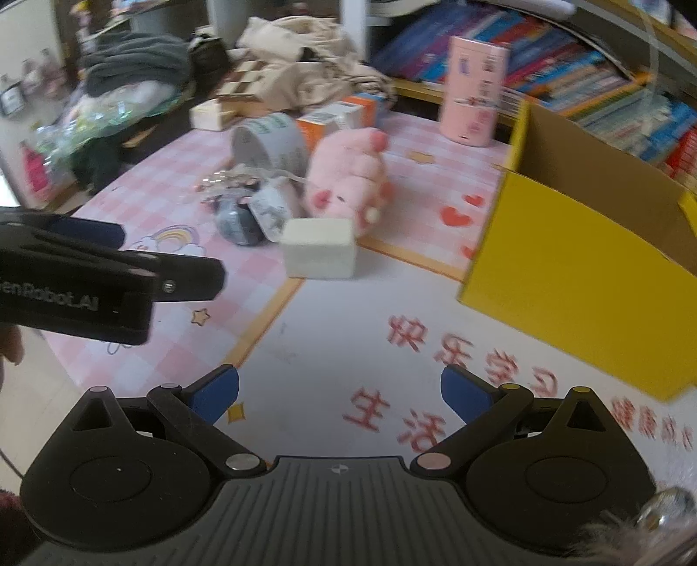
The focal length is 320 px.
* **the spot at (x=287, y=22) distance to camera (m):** 0.435
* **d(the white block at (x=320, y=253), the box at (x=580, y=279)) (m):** 0.182
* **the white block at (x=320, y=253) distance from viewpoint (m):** 0.240
